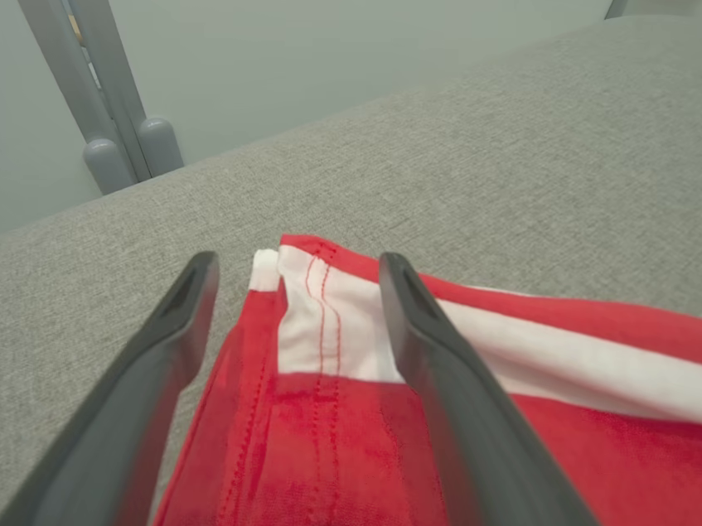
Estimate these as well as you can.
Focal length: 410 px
the spot at pixel (x=689, y=238) or the spot at pixel (x=46, y=377) in front ... spot at pixel (x=46, y=377)
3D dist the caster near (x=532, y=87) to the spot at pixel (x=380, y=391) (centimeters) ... no caster in view
viewer distance to the garment near (x=584, y=455) (centimeters) ... 11.1
